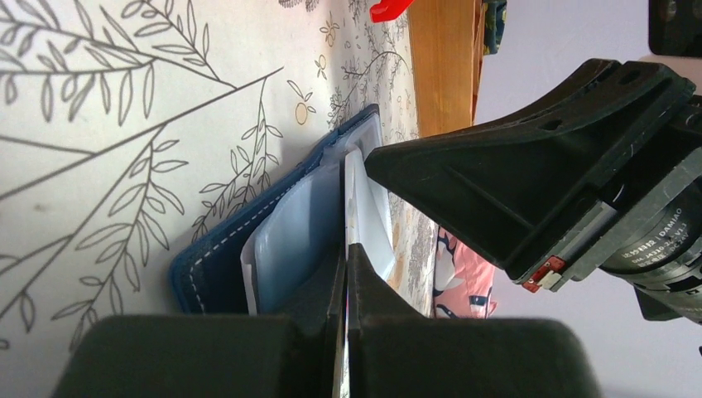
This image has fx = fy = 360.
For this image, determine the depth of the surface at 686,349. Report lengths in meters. 0.623
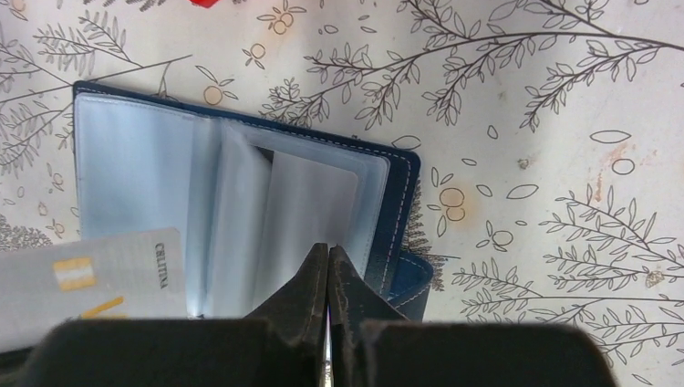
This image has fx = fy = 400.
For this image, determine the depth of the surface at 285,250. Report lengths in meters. 0.167
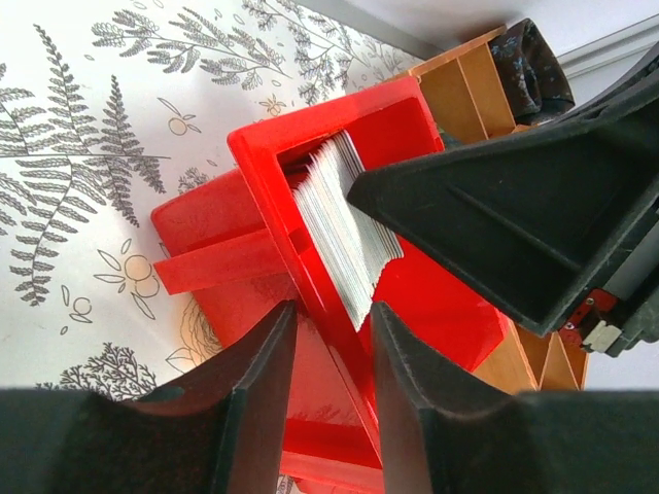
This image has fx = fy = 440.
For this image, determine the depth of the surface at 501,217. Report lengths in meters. 0.141
